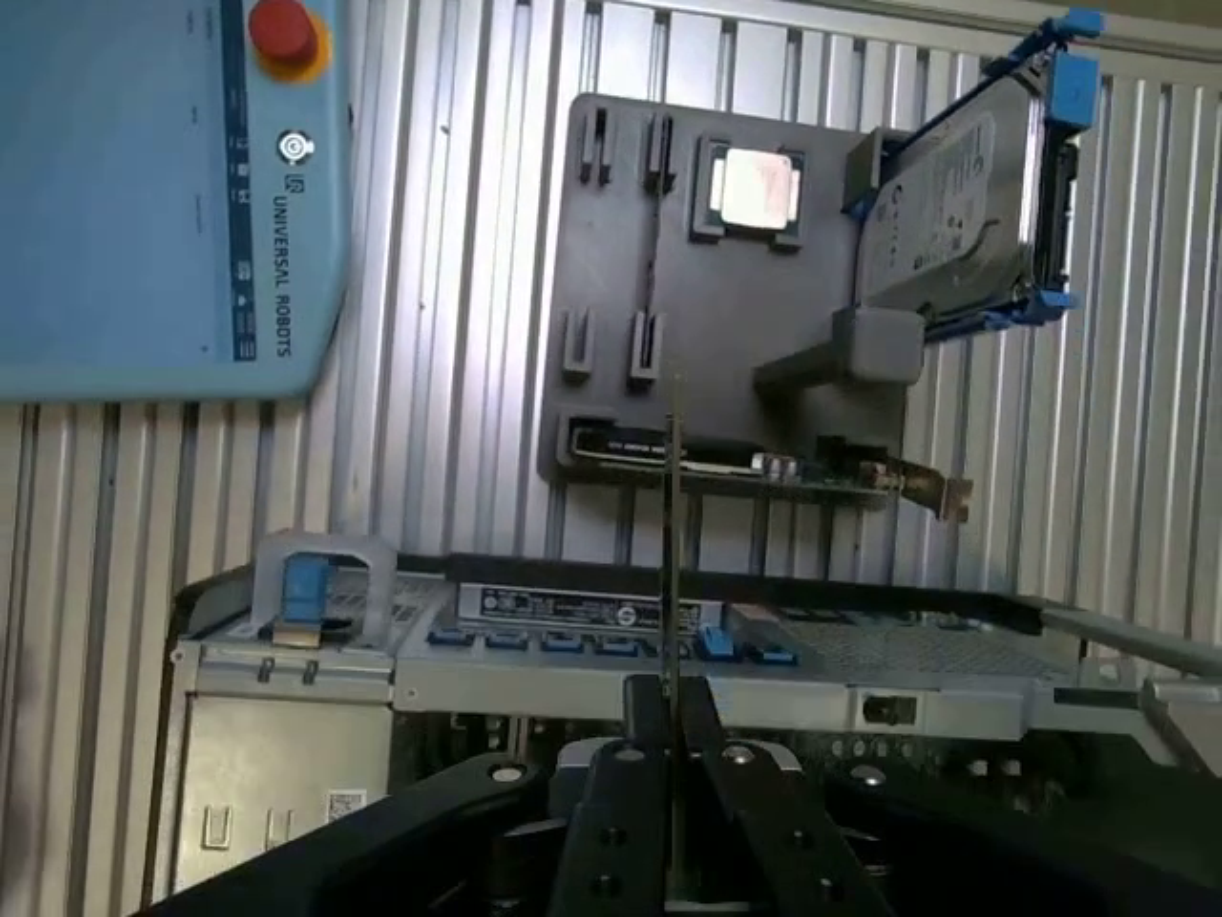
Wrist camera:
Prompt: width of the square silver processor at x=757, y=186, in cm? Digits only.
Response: 5.1

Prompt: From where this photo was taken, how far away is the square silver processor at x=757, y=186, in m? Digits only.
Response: 0.414

